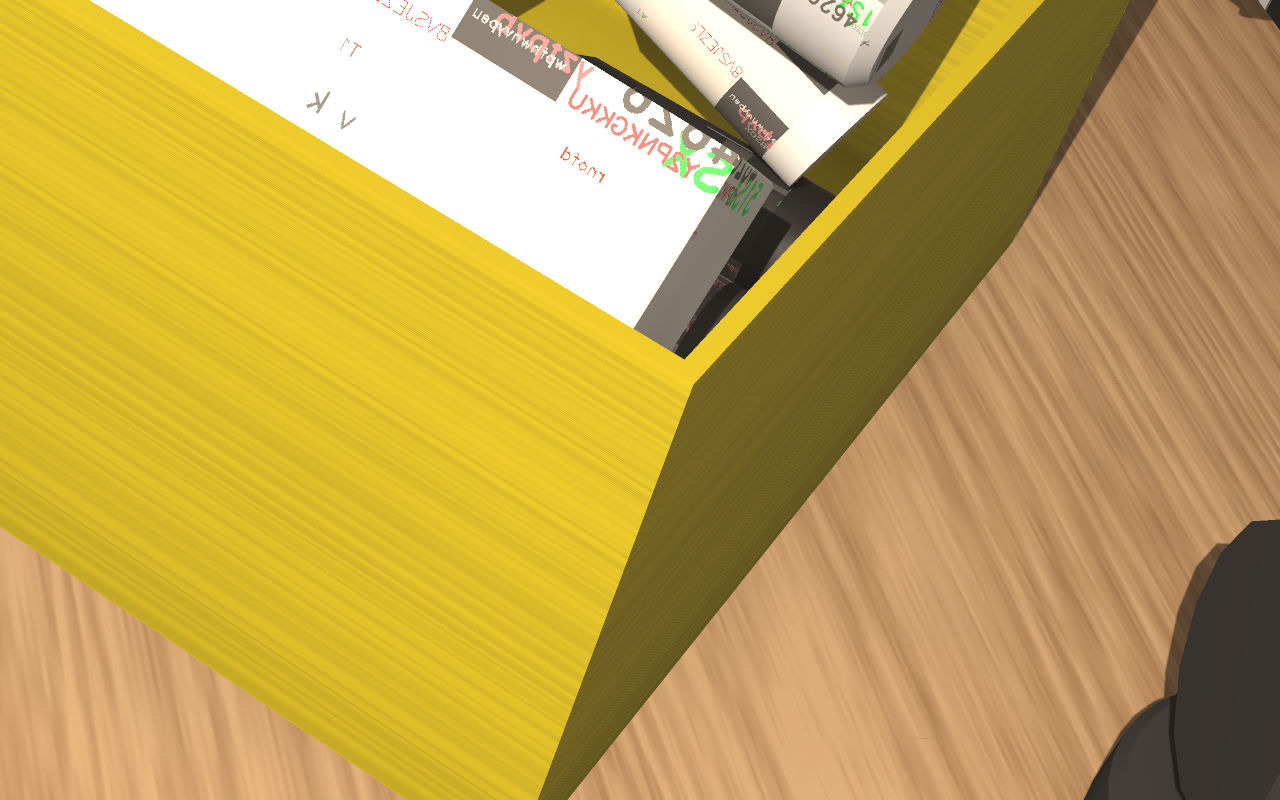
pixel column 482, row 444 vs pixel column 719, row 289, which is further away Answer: Pixel column 719, row 289.
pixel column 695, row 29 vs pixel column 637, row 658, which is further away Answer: Pixel column 695, row 29.
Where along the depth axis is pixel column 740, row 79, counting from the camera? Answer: 0.844 metres.
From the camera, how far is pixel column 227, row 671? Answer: 0.734 metres.
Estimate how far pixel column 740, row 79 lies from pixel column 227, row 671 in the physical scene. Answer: 0.285 metres.
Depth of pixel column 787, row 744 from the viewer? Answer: 0.773 metres.
